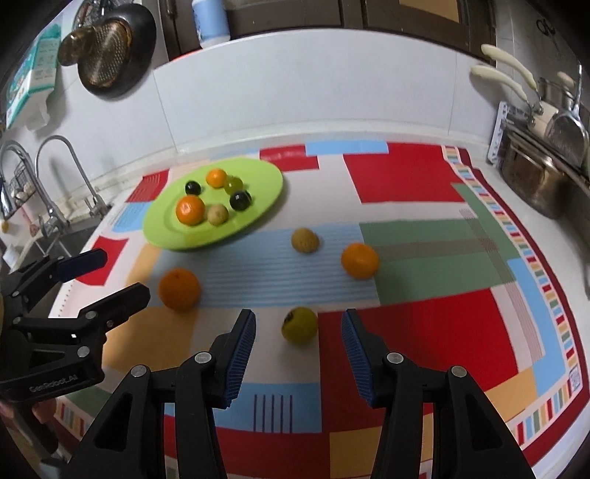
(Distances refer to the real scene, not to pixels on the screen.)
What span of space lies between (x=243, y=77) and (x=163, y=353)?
42.6cm

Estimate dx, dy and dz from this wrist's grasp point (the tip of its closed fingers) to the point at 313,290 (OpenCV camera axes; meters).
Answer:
(0.012, -0.003, 0.073)

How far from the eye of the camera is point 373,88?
0.32 meters

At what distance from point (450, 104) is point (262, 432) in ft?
1.89

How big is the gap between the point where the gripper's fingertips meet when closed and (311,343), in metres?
0.05

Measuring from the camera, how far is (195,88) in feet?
1.01

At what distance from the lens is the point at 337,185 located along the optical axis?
1.040ft

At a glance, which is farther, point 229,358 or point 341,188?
point 341,188

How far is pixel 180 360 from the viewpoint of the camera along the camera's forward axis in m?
0.16

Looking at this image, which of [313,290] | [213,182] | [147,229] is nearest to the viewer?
[313,290]

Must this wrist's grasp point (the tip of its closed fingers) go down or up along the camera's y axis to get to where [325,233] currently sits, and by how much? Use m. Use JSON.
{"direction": "up", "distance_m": 0.058}

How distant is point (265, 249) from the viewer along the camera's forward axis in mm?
243

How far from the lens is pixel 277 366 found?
15.8 centimetres

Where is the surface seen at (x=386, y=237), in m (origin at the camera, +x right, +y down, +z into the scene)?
(0.097, -0.018, 0.238)

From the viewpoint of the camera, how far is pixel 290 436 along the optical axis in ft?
0.39

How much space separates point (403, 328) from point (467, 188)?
0.30 metres

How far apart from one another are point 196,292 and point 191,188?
0.20m

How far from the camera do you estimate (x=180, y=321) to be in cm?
19.0

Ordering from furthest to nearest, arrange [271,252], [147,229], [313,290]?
[147,229]
[271,252]
[313,290]

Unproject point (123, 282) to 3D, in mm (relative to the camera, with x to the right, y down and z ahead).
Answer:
(-227, 37, 229)

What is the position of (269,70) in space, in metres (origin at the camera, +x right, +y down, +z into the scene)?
(-0.051, -0.317, 0.296)

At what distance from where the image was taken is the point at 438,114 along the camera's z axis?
33.2 centimetres

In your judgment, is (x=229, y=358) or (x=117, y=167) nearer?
(x=229, y=358)

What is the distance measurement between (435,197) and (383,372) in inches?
11.74

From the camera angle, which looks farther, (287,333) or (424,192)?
(424,192)

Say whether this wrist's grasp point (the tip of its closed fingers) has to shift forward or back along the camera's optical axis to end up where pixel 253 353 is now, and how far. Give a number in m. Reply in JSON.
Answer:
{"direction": "forward", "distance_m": 0.037}

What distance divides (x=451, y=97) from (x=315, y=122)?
295 millimetres
